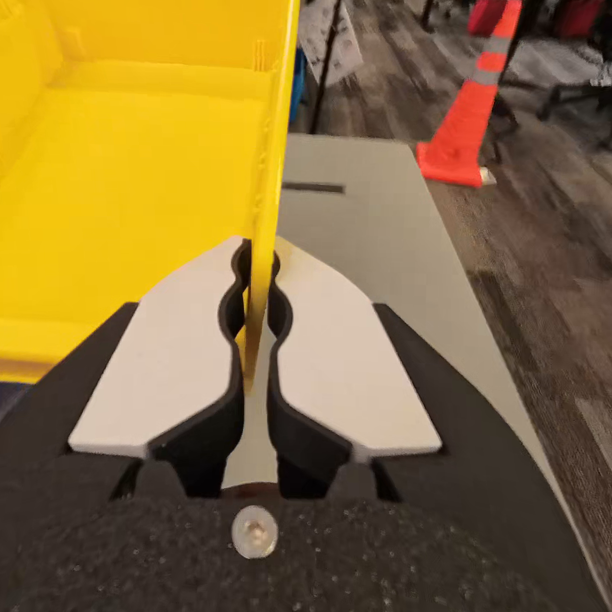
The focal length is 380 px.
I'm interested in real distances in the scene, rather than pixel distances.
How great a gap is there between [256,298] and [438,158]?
6.554 ft

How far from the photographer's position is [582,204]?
1894mm

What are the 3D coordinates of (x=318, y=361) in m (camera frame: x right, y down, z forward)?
(0.002, 0.011, 0.081)

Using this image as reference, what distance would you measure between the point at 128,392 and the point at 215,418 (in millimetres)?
18

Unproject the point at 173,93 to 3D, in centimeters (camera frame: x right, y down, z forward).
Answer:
(-10.4, -16.6, 27.1)

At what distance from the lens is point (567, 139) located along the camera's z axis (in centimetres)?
231.9

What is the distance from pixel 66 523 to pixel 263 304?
7.4 cm

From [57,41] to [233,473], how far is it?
377 millimetres

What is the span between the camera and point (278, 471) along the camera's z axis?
315 millimetres

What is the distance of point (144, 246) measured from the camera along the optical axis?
0.207 metres

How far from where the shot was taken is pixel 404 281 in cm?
47.2

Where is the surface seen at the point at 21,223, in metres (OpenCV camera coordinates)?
(-0.172, -0.049, 0.204)

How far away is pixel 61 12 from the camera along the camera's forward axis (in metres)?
0.250

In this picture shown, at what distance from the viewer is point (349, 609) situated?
0.156 feet

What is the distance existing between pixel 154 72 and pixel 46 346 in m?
0.260

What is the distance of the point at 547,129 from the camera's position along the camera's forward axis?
239.5 cm

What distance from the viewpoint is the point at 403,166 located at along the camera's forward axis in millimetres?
640

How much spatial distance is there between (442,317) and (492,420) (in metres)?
0.387
